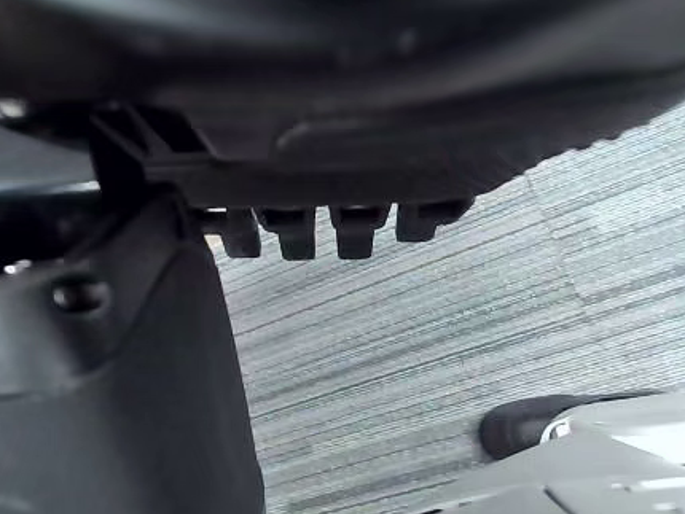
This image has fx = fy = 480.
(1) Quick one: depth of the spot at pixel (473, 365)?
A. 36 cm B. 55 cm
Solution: B
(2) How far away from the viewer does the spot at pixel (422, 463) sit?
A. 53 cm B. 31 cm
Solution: A
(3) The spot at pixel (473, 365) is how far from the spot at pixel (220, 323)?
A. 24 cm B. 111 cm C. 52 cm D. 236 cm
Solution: C
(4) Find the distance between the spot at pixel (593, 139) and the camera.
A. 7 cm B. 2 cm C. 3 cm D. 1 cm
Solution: A
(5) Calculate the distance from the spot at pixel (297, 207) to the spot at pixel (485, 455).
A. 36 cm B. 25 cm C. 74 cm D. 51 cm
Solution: D
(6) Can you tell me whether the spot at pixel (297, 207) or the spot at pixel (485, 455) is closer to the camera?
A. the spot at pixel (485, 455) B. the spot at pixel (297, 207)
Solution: B
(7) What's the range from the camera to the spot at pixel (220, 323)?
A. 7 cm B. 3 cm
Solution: A
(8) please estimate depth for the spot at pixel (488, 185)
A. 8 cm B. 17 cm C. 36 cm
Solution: A
